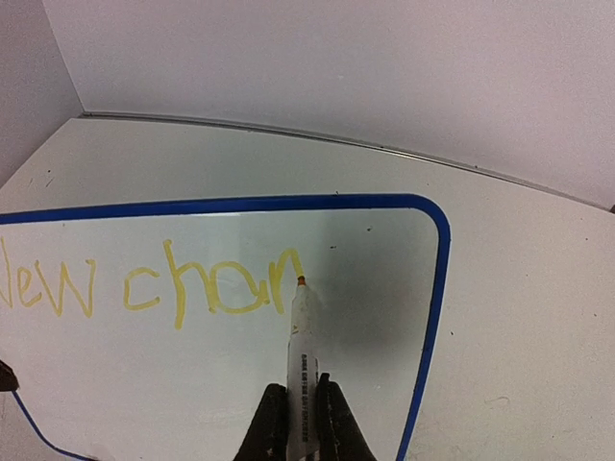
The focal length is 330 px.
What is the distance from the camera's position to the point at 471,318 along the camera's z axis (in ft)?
0.96

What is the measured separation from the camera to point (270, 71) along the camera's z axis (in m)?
0.46

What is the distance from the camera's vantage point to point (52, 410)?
175mm

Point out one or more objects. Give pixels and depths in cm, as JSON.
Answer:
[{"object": "white marker", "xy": [301, 336], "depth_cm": 10.4}]

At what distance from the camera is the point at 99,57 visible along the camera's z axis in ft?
1.72

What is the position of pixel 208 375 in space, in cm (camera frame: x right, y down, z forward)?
(-4.8, 7.5, 15.8)

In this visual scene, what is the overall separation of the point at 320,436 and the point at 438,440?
0.23m

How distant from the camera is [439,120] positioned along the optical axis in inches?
16.75

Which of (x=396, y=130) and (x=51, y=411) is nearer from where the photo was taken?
(x=51, y=411)

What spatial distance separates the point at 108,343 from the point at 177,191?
0.30m

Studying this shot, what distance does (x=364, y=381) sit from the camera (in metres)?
0.16

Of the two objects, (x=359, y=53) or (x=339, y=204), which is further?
(x=359, y=53)

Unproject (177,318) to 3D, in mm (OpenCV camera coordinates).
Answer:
(-59, 41, 148)

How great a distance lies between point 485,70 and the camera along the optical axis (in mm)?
344

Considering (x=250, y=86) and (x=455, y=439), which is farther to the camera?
(x=250, y=86)

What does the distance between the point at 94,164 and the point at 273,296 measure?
50.4cm

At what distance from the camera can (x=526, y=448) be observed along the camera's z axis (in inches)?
8.05
